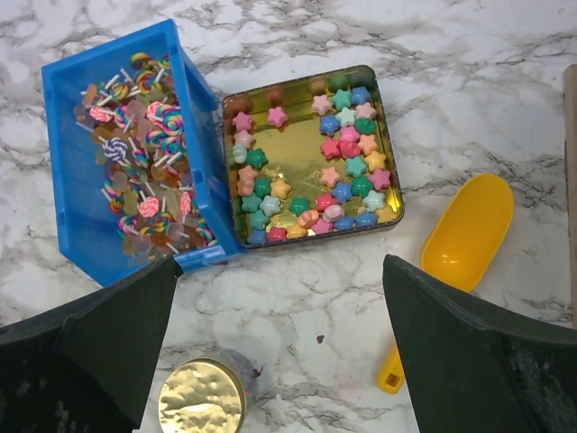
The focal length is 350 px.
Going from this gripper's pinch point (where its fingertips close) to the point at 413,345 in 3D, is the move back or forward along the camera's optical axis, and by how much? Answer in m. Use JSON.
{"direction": "back", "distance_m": 0.038}

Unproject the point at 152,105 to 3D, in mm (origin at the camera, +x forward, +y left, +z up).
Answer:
(373, 147, 121)

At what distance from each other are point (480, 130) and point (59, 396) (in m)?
0.430

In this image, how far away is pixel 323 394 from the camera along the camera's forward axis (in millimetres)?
369

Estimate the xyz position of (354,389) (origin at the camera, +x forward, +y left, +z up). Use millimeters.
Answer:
(364, -66, -176)

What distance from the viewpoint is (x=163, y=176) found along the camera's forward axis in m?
0.394

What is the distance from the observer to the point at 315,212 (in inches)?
15.10

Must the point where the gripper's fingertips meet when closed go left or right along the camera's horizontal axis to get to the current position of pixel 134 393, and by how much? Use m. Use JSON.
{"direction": "left", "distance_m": 0.043}

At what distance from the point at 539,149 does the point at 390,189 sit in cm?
16.4

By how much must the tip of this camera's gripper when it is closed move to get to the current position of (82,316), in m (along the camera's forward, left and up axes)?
(-0.064, 0.045, -0.004)

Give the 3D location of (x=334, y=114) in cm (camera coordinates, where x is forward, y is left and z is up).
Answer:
(41.0, -4.9, 12.2)

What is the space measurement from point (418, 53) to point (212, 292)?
372 millimetres

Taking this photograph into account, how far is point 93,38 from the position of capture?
0.505 metres

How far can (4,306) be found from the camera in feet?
1.484

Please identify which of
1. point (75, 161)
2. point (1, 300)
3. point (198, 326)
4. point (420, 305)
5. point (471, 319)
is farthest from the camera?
point (1, 300)

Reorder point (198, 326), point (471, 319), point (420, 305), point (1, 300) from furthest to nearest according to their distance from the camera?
point (1, 300)
point (198, 326)
point (420, 305)
point (471, 319)

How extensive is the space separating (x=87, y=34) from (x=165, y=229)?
1.099 ft

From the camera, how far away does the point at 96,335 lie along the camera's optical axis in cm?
8.9

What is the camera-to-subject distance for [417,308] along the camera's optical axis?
0.107 metres

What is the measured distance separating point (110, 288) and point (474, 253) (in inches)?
12.96

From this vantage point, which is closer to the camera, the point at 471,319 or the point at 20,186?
the point at 471,319

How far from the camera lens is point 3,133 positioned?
502mm

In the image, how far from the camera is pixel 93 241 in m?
0.357

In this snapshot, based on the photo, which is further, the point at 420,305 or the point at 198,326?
the point at 198,326

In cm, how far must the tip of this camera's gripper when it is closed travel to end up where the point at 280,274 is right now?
25.3

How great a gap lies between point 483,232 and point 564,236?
9.8cm

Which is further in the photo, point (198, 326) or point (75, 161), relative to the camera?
point (198, 326)
